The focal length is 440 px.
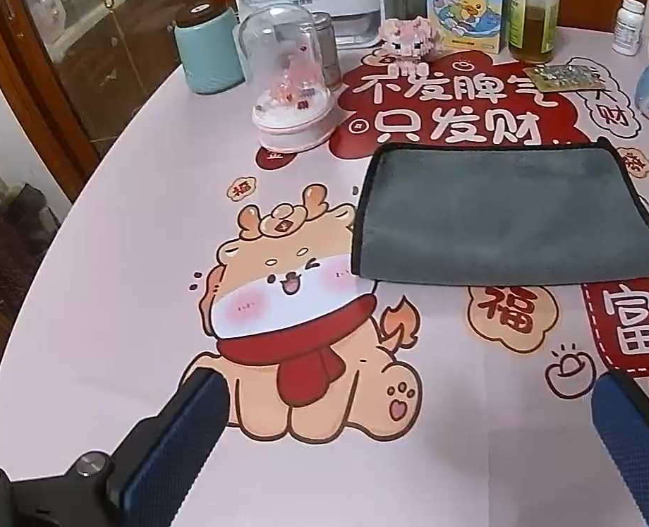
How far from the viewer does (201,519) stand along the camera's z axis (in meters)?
0.292

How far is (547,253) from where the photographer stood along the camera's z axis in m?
0.349

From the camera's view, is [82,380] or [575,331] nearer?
[575,331]

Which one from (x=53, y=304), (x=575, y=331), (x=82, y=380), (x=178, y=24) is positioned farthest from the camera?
(x=178, y=24)

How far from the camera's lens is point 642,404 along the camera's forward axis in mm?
77

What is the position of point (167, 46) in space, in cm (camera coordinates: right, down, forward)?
(-41.4, -52.6, 93.9)

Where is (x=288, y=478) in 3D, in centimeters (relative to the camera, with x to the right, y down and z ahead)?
(-3.3, 16.2, 30.2)

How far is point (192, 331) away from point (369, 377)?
6.82 inches

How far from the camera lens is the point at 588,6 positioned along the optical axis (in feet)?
2.022

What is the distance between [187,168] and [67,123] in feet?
3.034

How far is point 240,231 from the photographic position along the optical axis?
46.2 cm

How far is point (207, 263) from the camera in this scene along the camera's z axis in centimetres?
44.4

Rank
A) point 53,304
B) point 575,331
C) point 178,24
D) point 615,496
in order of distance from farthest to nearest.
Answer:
1. point 178,24
2. point 53,304
3. point 575,331
4. point 615,496

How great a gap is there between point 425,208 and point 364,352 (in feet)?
0.514

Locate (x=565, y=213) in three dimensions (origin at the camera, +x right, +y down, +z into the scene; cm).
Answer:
(23.4, -4.9, 37.7)

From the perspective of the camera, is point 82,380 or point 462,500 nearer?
point 462,500

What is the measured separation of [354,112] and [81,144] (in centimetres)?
107.7

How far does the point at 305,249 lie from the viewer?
0.429 meters

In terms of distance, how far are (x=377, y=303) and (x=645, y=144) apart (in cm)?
40.9

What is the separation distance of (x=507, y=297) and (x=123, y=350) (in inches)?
14.59

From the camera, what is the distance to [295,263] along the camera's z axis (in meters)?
0.422

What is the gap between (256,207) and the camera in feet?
1.571
